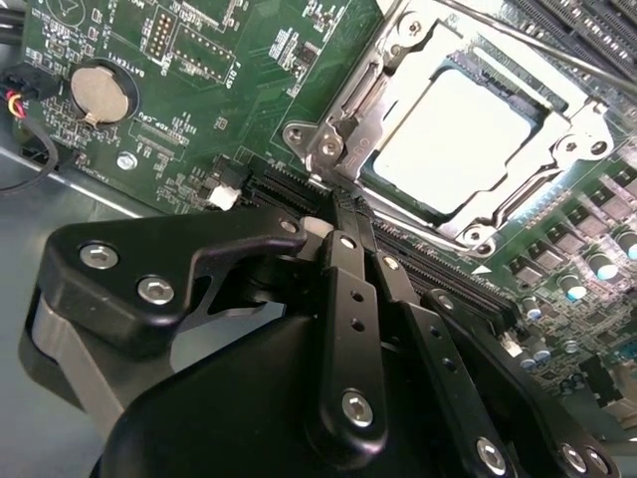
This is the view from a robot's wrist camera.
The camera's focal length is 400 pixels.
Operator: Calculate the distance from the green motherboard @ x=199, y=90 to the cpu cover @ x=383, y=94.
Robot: 6.5 centimeters.
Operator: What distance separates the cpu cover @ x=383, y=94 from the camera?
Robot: 12.9 centimeters.
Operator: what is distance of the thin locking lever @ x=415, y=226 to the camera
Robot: 16.4 centimeters.
